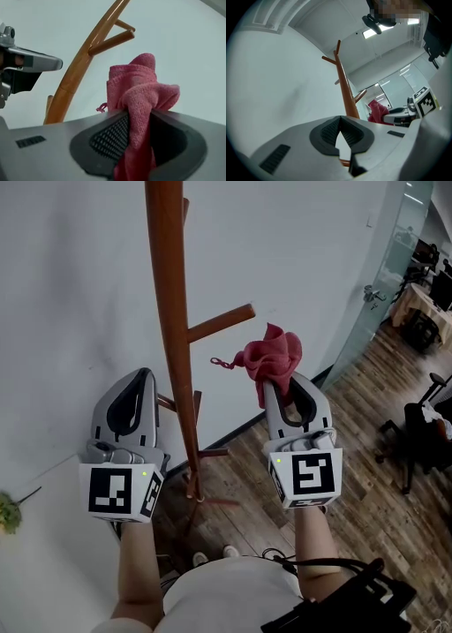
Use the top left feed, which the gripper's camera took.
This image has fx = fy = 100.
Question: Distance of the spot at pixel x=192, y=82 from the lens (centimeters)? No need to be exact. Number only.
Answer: 46

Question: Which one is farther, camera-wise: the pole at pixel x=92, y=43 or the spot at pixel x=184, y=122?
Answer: pole at pixel x=92, y=43

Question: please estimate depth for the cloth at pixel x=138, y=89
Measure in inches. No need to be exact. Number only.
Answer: 4

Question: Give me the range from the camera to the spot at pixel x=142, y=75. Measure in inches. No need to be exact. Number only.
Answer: 4

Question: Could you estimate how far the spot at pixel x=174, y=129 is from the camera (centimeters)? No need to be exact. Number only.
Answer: 7

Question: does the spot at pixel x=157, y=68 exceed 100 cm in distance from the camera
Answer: No

